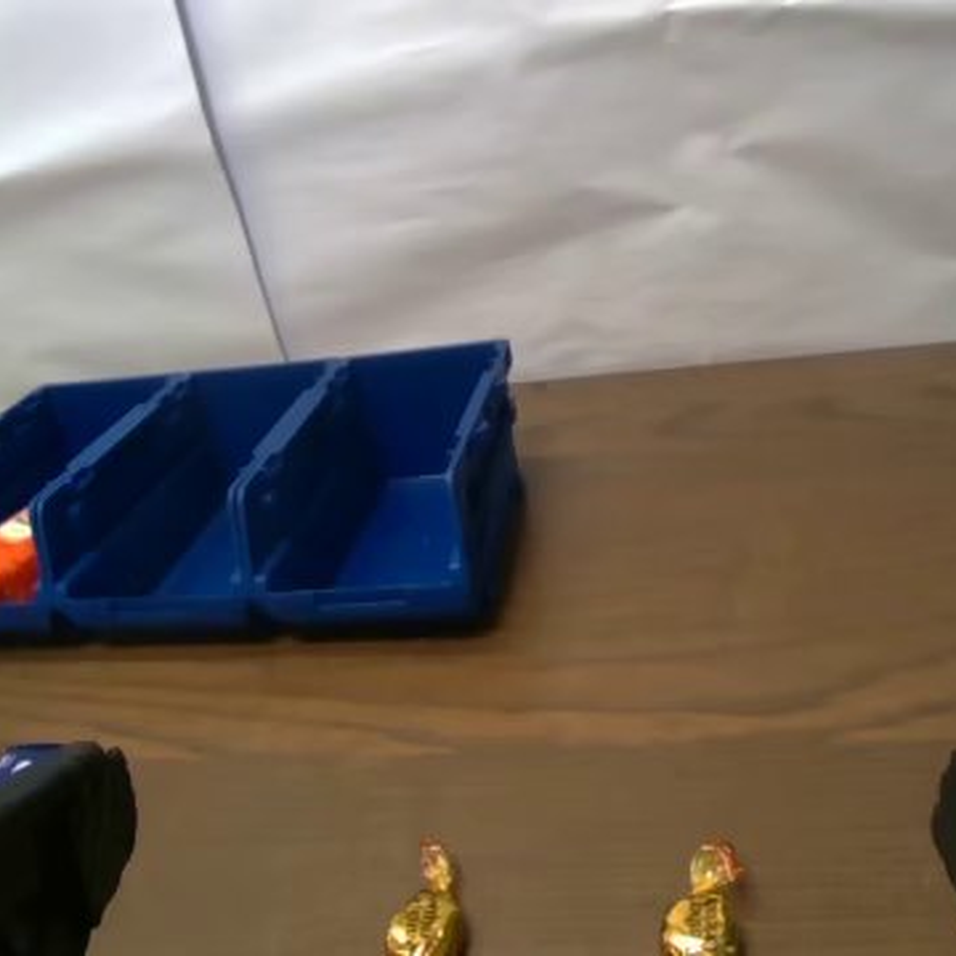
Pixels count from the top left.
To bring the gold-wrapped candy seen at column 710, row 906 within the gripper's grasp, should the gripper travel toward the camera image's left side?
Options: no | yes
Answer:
no
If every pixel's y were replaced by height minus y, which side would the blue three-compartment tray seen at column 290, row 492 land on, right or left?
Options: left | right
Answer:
left
